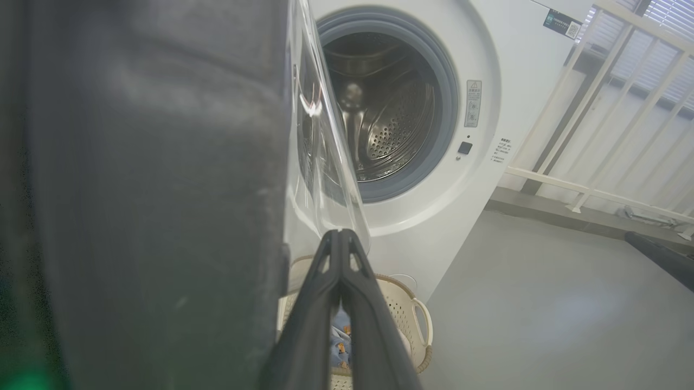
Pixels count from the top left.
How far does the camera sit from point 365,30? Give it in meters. 0.403 m
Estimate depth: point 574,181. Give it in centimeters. 129.3 cm
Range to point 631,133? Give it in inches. 44.7 in
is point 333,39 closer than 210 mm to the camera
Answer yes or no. no
